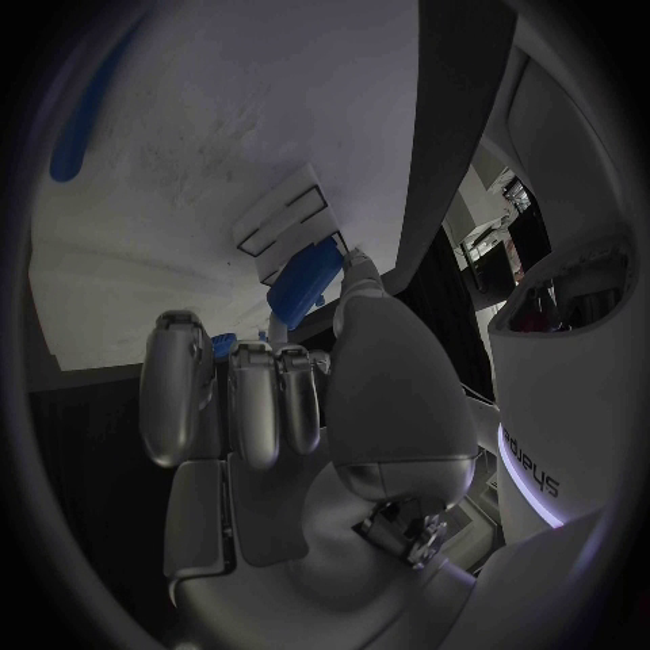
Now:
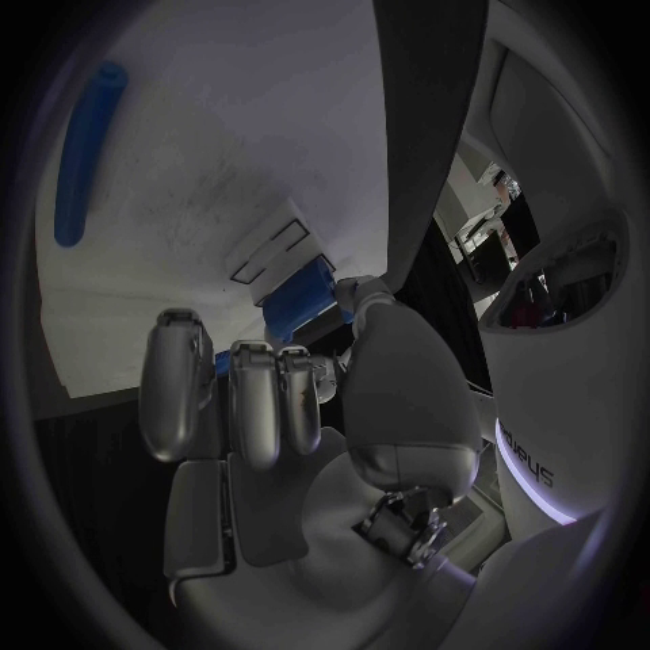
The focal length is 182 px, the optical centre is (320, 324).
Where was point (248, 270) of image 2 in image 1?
[257, 240]
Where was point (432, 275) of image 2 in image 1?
[436, 279]
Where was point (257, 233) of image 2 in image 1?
[271, 198]
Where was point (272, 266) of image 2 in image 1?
[284, 238]
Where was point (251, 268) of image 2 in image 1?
[260, 239]
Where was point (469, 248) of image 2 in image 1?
[473, 256]
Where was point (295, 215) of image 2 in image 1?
[315, 182]
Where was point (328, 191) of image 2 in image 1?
[350, 164]
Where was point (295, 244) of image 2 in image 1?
[311, 216]
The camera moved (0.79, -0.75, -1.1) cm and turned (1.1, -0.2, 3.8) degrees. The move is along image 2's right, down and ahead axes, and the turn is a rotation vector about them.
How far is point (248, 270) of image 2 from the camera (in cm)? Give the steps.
Same point in image 1: (257, 240)
Lens distortion: too large to triangulate
Depth ≈ 11.3 cm
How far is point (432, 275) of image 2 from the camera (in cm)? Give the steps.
Same point in image 1: (436, 279)
Lens distortion: too large to triangulate
Depth ≈ 123.5 cm
